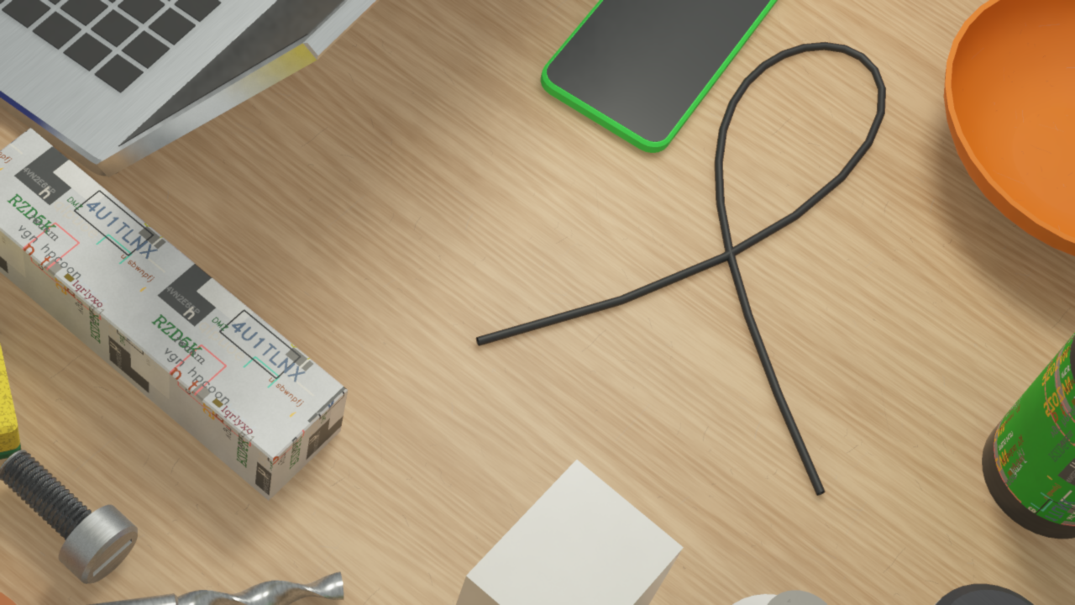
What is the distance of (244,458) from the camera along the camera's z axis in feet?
2.54

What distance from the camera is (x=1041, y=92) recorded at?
0.97m

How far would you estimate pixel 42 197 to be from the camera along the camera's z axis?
2.617 ft

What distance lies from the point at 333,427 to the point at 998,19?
415 millimetres

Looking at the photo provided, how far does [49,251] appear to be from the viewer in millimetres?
785

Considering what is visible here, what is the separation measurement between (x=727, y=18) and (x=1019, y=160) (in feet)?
0.55

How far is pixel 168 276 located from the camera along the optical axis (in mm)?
788

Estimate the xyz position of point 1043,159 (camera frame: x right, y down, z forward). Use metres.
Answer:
(0.260, -0.074, 0.953)

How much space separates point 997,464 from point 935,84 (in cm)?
22.9

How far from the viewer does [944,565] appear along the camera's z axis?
2.713 ft

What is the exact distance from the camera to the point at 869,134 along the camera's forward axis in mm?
942

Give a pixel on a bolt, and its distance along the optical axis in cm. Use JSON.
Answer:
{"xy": [72, 519], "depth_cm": 74.6}

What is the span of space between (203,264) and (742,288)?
0.25m

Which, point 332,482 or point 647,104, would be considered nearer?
point 332,482

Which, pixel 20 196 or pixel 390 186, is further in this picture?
pixel 390 186

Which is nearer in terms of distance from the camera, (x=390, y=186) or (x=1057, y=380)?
(x=1057, y=380)

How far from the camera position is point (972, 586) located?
2.217 feet

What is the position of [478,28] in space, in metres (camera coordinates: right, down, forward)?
(-0.030, -0.139, 0.938)
